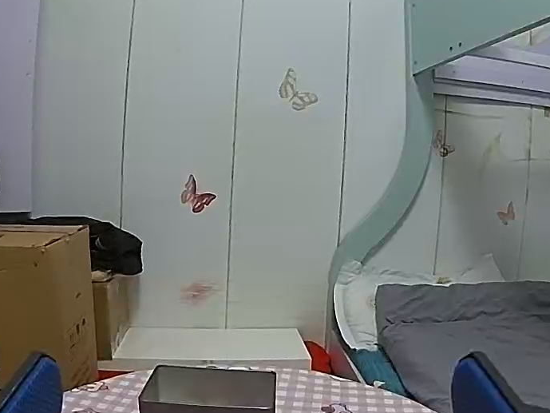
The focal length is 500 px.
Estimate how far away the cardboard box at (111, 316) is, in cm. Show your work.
True span ≈ 26.7 cm
Endpoints: (111, 273), (111, 358)
Span in pixels = 358 − 273 = 85 px
Distance from the camera = focal length × true span ÷ span in pixels = 500 × 26.7 ÷ 85 = 157.1 cm
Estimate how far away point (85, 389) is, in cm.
61.3
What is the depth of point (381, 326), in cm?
147.1
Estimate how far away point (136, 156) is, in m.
1.705
